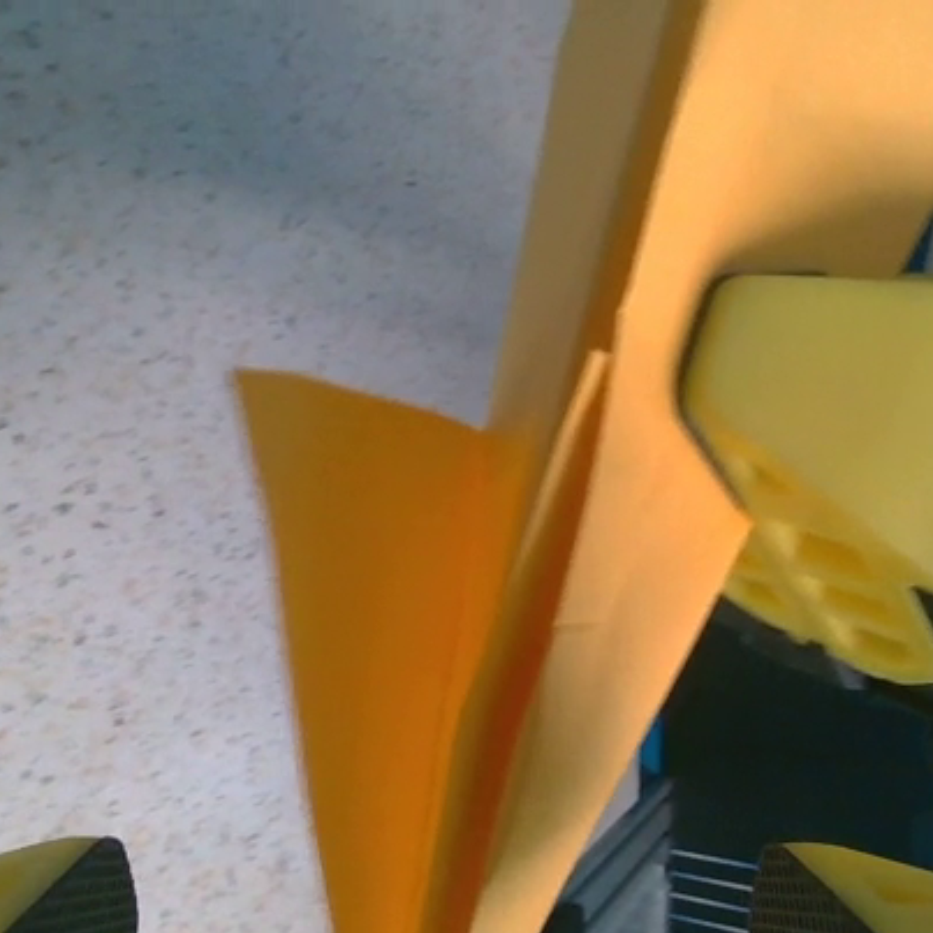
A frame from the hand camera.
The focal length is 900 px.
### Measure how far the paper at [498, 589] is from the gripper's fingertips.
3.1 cm.

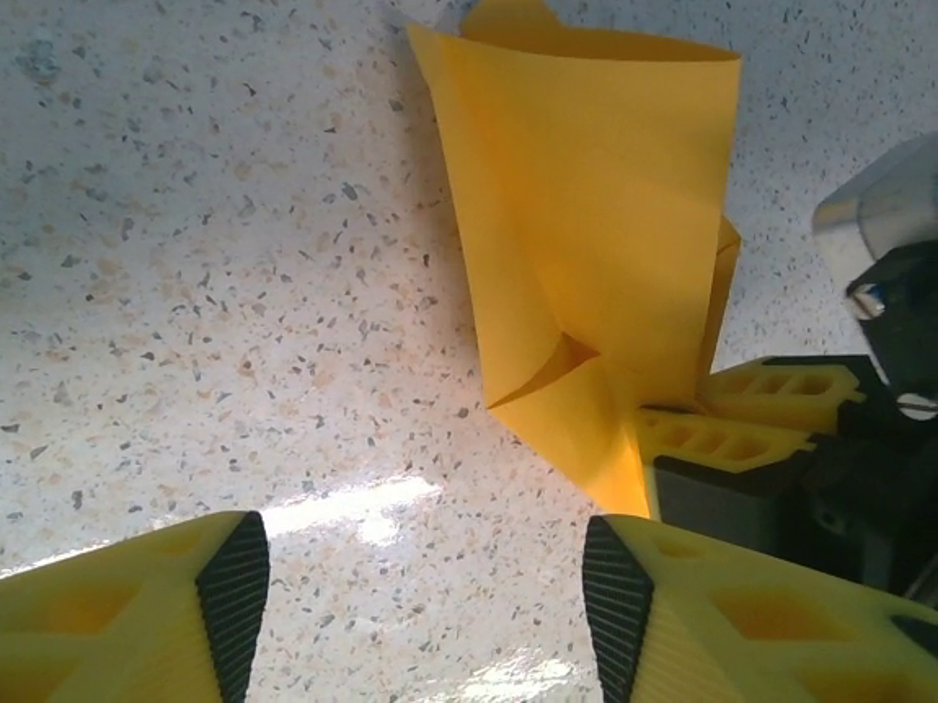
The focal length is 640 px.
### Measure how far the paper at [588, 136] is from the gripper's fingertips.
10.9 cm.

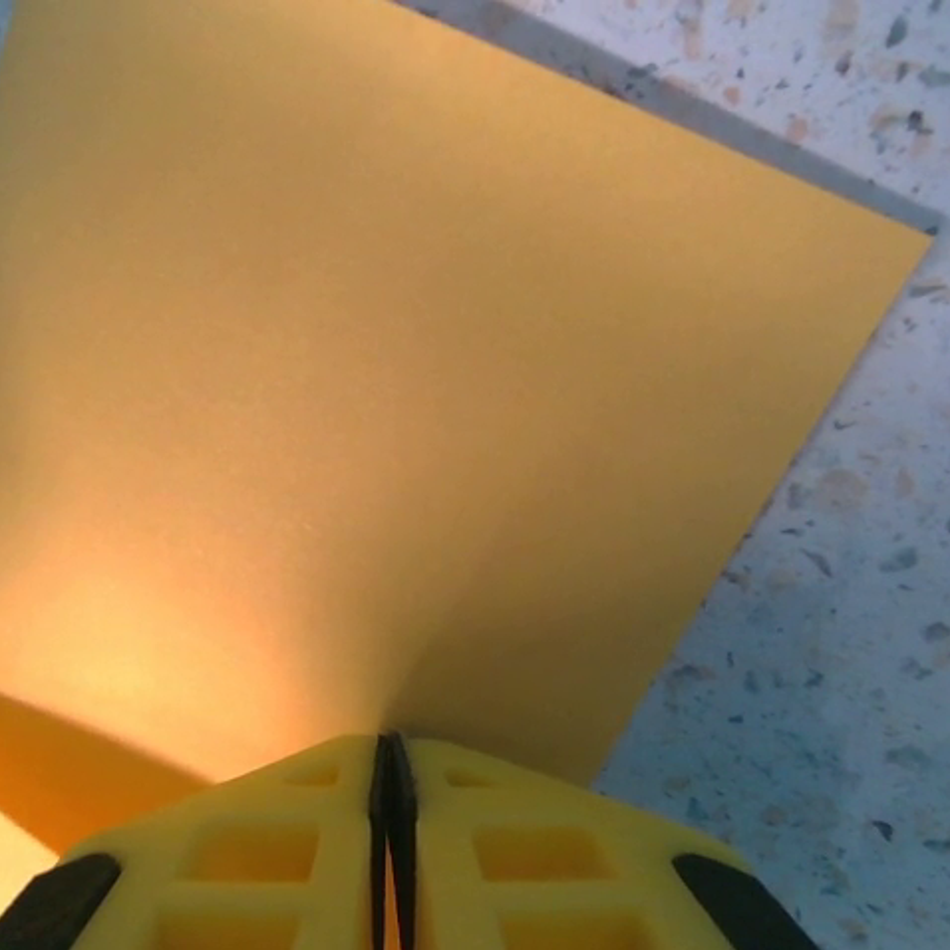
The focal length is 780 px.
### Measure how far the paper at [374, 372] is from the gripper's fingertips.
4.8 cm.

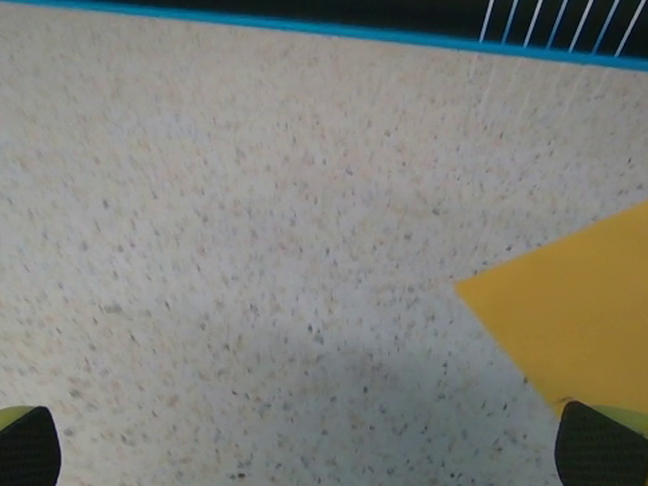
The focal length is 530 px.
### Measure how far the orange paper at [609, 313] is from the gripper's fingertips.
22.3 cm.

